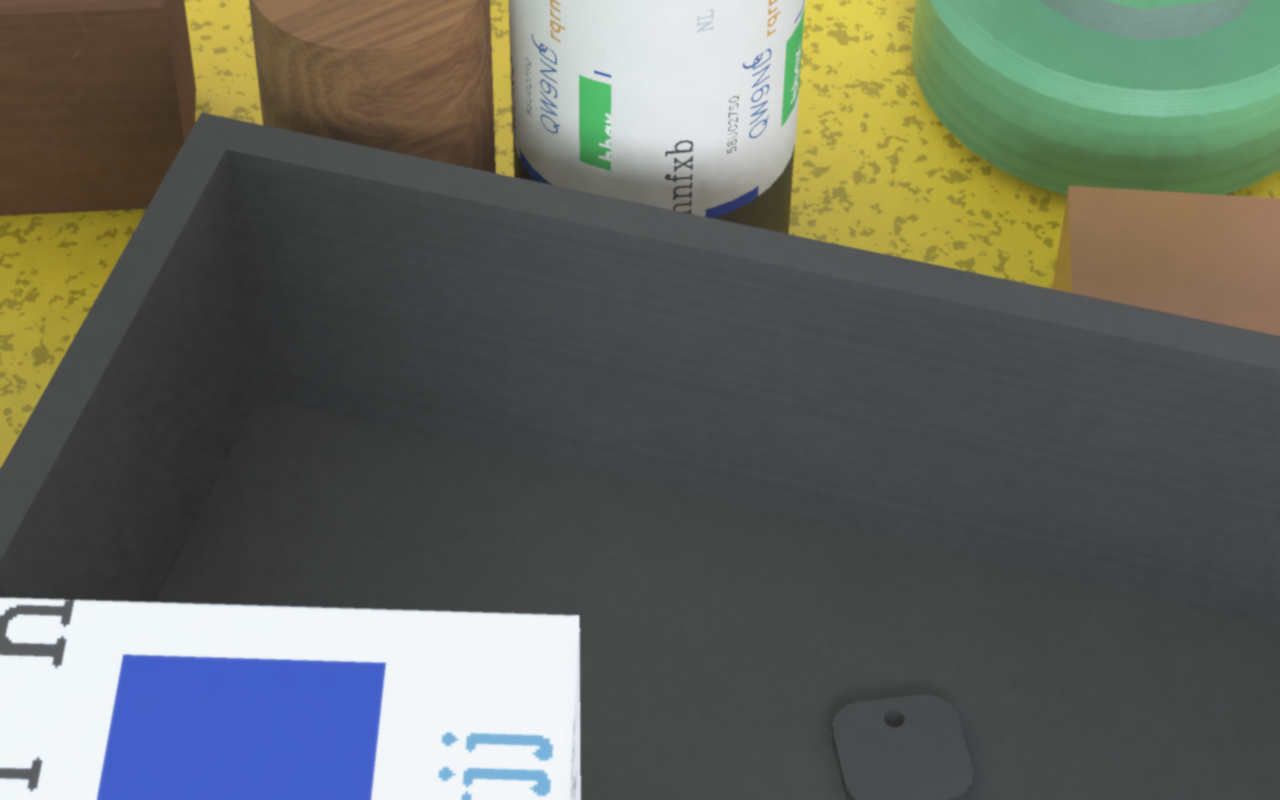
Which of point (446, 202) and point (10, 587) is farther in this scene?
point (446, 202)

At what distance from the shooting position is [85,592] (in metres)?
0.55

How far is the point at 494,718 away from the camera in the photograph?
0.30 metres

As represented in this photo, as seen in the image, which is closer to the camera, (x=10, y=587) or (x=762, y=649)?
(x=10, y=587)

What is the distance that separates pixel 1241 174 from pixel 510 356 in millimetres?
181

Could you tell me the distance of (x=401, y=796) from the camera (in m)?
0.29

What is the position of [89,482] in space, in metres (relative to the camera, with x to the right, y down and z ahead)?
(-0.100, 0.015, 0.540)

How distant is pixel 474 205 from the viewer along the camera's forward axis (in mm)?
566

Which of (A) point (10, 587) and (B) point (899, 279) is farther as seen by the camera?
(B) point (899, 279)

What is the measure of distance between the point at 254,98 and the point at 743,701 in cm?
20.6

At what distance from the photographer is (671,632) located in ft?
1.93

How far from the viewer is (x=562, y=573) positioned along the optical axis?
0.60 metres

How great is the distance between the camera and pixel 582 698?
576 millimetres

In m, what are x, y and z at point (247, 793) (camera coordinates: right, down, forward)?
(-0.039, 0.039, 0.294)

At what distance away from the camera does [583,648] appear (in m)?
0.58

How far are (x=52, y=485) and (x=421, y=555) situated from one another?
0.325ft

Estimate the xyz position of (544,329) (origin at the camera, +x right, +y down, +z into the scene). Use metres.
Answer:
(-0.019, -0.014, 0.586)

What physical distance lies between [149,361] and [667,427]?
106mm

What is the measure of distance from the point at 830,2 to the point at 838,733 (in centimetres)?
22.0

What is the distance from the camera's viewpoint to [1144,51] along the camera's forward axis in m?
0.66

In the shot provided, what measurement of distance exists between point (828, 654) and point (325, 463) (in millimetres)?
113
